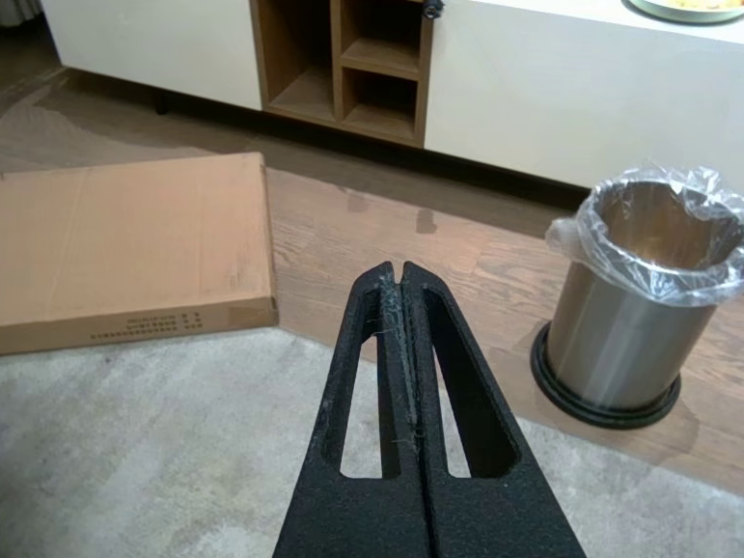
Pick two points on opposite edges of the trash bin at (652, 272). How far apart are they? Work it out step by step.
Physical span ≈ 38.7 cm
Endpoints: (542, 390), (730, 190)
Span in pixels = √((730 - 542)² + (390 - 190)²) = 274 px
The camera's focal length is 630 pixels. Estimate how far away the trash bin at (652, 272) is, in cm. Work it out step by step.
Distance = focal length · physical span / span in pixels = 630 · 38.7 / 274 = 89.0 cm
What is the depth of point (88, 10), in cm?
144.9
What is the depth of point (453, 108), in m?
1.199
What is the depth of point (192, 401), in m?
1.017
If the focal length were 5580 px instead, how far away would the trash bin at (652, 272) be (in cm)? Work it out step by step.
Distance = focal length · physical span / span in pixels = 5580 · 38.7 / 274 = 788.1 cm
